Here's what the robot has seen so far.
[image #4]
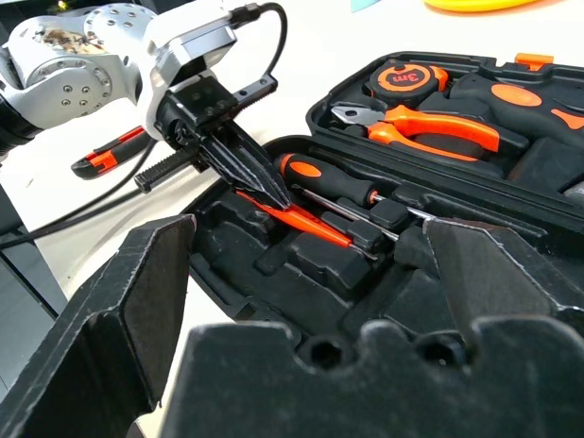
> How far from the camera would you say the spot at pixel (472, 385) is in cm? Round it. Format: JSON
{"result_cm": 4}
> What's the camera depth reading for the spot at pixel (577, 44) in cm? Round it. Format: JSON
{"result_cm": 32}
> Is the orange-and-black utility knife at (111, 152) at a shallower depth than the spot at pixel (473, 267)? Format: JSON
{"result": false}
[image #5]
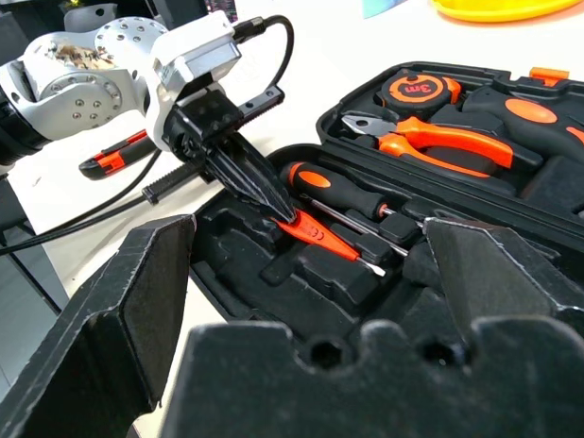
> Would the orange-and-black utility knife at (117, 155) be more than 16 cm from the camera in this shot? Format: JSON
{"result": true}
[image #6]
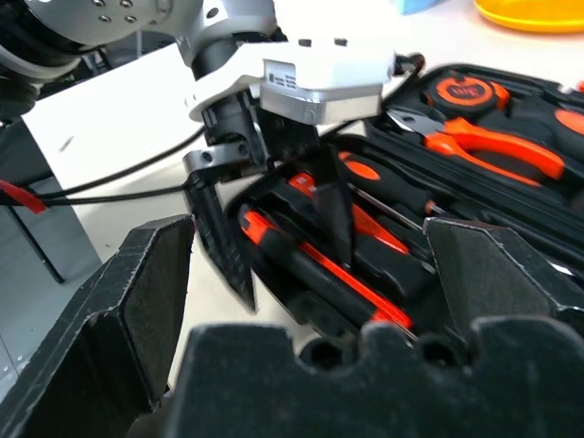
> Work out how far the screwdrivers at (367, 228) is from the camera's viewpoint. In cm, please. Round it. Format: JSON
{"result_cm": 24}
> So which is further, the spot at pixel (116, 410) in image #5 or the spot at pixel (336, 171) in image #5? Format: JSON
{"result": "spot at pixel (336, 171) in image #5"}
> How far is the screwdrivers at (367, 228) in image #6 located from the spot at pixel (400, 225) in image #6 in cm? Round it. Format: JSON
{"result_cm": 2}
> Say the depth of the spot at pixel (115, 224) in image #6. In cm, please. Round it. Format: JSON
{"result_cm": 31}
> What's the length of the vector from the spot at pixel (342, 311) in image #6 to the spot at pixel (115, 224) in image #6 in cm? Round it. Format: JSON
{"result_cm": 21}
